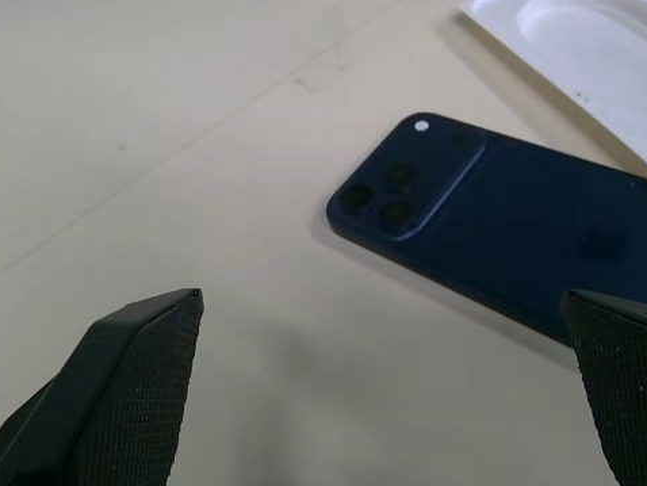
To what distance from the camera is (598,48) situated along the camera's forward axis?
259 millimetres

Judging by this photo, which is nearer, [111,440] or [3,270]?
[111,440]

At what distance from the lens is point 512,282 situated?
0.586 ft

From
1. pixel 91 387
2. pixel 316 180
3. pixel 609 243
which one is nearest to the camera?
pixel 91 387

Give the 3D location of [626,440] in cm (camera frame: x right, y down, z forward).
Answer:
(4.6, 3.0, 7.9)

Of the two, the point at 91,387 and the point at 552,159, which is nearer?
the point at 91,387

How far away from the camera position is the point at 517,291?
0.577ft

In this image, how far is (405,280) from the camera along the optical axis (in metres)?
0.20

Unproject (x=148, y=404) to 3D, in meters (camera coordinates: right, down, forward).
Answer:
(-0.025, 0.023, 0.075)

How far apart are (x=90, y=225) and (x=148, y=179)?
0.04m

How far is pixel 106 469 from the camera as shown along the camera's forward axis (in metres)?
0.06

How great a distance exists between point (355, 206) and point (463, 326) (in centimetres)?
6.6

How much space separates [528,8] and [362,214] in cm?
16.8

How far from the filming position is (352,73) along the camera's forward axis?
0.29 metres

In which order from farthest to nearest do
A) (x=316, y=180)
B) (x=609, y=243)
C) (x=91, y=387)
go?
(x=316, y=180), (x=609, y=243), (x=91, y=387)

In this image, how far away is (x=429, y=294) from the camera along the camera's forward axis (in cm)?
19.7

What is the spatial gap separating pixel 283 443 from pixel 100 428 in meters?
0.10

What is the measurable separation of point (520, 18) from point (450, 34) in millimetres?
37

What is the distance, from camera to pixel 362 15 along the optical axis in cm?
33.0

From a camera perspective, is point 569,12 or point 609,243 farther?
point 569,12

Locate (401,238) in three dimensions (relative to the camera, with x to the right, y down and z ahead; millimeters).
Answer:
(29, -1, 201)

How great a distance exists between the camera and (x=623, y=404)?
0.08 m

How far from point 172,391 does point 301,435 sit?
0.265 feet
